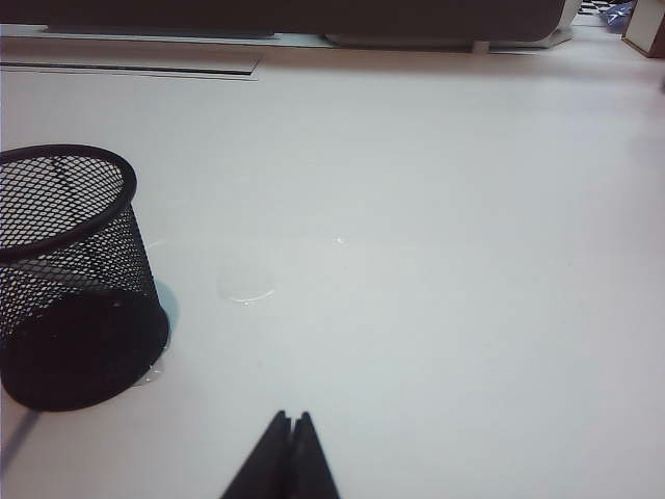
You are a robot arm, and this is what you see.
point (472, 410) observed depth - 234 mm
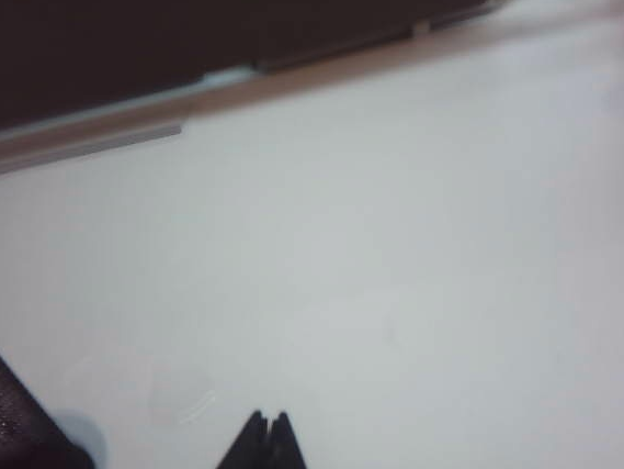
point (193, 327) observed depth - 319 mm
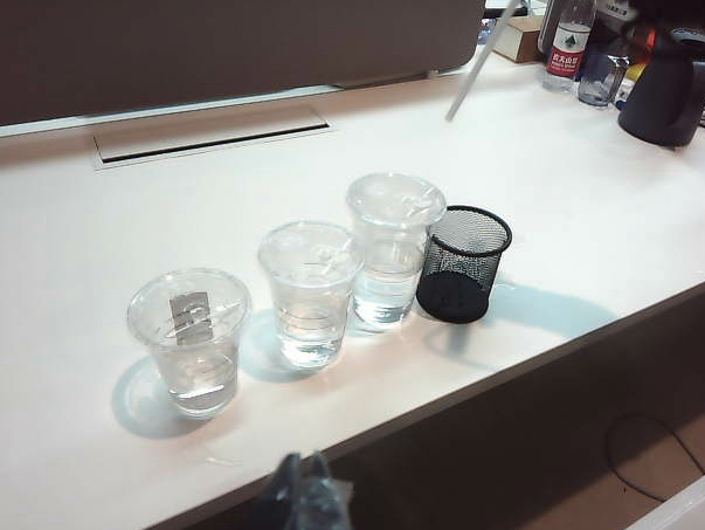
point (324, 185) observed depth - 795 mm
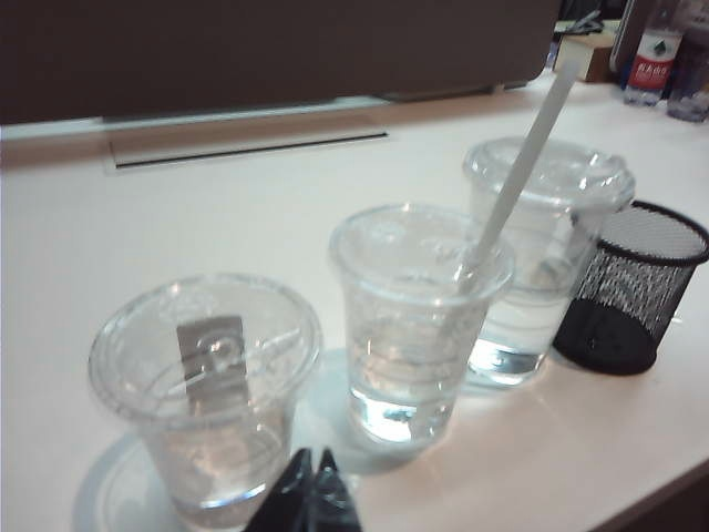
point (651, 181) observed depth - 679 mm
